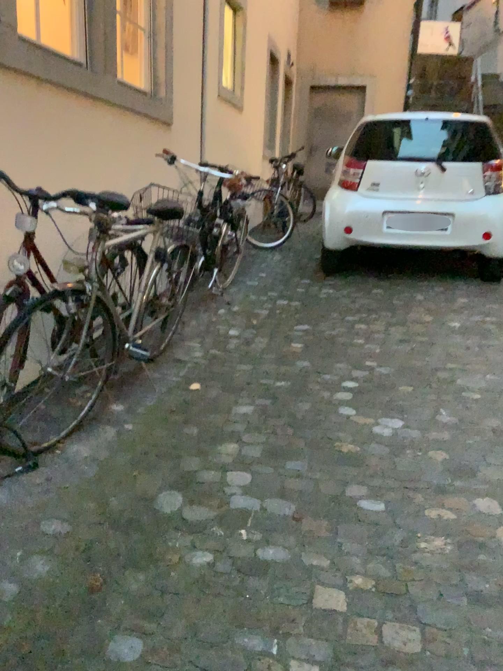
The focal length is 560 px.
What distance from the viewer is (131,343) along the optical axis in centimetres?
255

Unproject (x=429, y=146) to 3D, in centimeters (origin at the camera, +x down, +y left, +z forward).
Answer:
(-156, -154, 478)

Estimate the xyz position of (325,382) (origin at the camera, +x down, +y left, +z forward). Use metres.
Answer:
(0.29, -0.39, 2.92)

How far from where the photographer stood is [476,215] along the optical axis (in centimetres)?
466

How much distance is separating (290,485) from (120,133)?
232cm

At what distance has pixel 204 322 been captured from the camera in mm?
3840

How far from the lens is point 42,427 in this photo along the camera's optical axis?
2367mm

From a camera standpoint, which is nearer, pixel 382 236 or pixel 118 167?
pixel 118 167

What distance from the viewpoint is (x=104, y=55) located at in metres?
3.12

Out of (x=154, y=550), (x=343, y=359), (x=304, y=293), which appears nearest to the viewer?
(x=154, y=550)

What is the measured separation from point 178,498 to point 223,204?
2.87m

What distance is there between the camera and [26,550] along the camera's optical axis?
5.62 feet

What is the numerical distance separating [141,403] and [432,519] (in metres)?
1.41

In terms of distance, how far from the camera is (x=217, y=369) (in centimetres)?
307

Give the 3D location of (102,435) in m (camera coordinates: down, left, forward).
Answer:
(0.46, 0.63, 2.37)

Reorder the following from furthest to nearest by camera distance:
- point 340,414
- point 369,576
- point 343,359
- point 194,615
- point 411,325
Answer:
point 411,325, point 343,359, point 340,414, point 369,576, point 194,615

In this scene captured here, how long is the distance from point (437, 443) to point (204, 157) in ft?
11.1

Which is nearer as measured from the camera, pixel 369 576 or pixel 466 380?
pixel 369 576

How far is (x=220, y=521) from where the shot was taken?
73.0 inches

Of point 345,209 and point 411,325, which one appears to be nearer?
point 411,325

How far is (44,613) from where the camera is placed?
59.1 inches

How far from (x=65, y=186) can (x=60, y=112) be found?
33 cm

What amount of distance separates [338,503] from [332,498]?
0.03 metres
